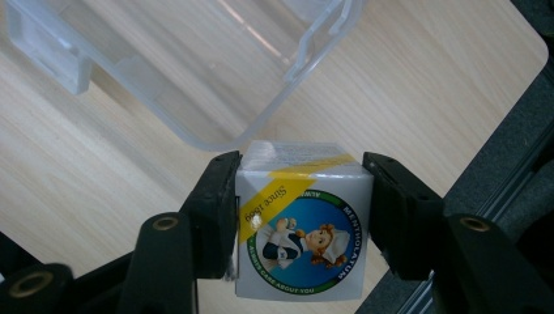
Grasp planning: width of the round picture label?
3.4 cm.
what depth is the small white box at [305, 186] at
8.2 cm.
Say how far the small white box at [305, 186] is from the round picture label at [305, 247].
1.9 cm.
